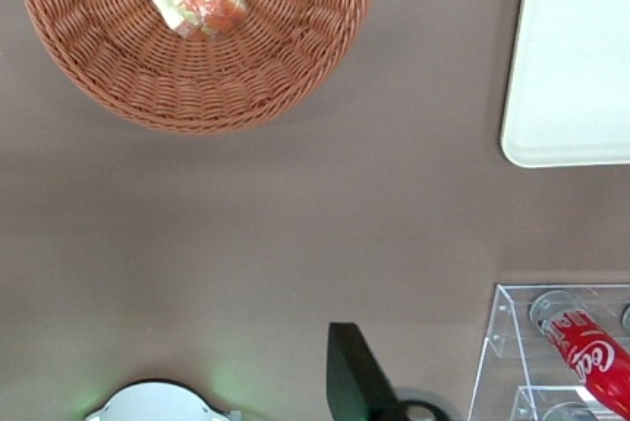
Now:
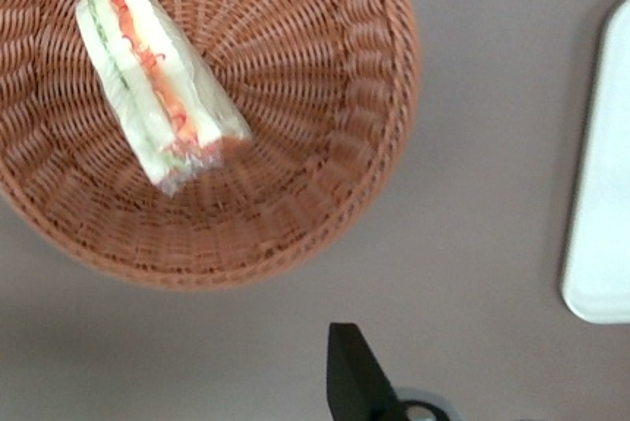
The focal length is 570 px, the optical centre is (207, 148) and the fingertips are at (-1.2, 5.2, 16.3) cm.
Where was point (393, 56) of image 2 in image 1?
out of view
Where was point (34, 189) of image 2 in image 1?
[77, 55]
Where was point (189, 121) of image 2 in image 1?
out of view
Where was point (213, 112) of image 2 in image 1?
out of view
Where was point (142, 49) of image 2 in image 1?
out of view
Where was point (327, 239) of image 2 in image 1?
[306, 91]
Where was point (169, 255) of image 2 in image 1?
[182, 108]
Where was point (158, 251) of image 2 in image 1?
[174, 105]
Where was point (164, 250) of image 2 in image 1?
[179, 104]
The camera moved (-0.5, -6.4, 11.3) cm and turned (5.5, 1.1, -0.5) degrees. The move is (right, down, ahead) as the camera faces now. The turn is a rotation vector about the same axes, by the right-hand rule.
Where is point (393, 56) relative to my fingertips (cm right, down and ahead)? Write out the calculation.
In image 1: out of view, so can't triangulate
Depth by eye ≈ 35.7 cm
Right of the camera = (x - centre x) · depth / focal length = (393 - 207) · 35.7 / 570 = 11.6 cm
Down from the camera = (y - centre y) · depth / focal length = (56 - 148) · 35.7 / 570 = -5.8 cm
Offset = (right, down, depth) - fingertips = (11.6, -5.8, 35.7) - (-1.2, 5.2, 16.3) = (12.8, -11.0, 19.4) cm
Is that point where the fingertips would close? no
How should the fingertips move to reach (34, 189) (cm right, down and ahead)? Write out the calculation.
In image 1: (77, 55)
Lens distortion: small
Corrected for the turn = (77, 55) rotated by (-5.5, -1.1, 0.5) degrees = (68, 109)
Shift in y = 109 - 189 = -80 px
Pixels from centre = 109 - 148 = -39 px
Depth = (focal length · move down - pixels from centre · move ahead) / shift = (570 · (-6.4) - (-39) · 11.3) / (-80) = (-3648 - (-440.7)) / (-80) = -3207.3 / (-80) = 40.1 cm
Right of the camera = (x - centre x) · depth / focal length = (34 - 207) · 40.1 / 570 = -12.2 cm
Down from the camera = (y - centre y) · depth / focal length = (189 - 148) · 40.1 / 570 = 2.9 cm
Offset = (right, down, depth) - fingertips = (-12.2, 2.9, 40.1) - (-1.2, 5.2, 16.3) = (-11.0, -2.3, 23.8) cm
Is that point where the fingertips would close? no
